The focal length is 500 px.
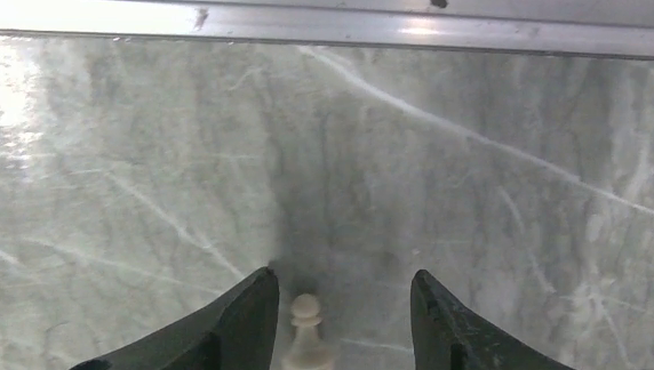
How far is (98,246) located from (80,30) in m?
0.058

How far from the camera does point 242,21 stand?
136 mm

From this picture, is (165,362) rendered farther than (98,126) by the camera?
No

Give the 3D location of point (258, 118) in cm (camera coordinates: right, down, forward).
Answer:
(-1.9, -1.8, 14.0)

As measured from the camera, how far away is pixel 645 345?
179 mm

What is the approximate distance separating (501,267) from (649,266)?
0.059 meters

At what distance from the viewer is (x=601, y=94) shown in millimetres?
151

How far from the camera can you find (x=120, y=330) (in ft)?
0.495

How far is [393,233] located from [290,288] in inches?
1.44

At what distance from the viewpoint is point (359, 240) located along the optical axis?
0.502 ft

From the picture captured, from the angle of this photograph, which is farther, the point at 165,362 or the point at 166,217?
the point at 166,217

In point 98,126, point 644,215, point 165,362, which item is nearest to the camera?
point 165,362

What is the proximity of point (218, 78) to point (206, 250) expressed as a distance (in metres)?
0.050

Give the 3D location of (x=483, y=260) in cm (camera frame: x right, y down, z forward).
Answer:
(5.2, 2.5, 16.1)

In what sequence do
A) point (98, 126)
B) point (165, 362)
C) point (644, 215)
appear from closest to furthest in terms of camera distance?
point (165, 362) < point (98, 126) < point (644, 215)

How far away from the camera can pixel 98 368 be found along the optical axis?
7.6 cm

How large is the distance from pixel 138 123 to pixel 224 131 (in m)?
0.022

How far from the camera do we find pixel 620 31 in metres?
0.148

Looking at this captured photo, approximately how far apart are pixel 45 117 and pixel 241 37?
0.055 m

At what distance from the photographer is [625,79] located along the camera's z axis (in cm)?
15.1

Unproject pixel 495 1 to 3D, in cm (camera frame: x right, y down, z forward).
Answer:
(4.8, -5.2, 14.2)

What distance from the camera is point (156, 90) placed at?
0.135 metres
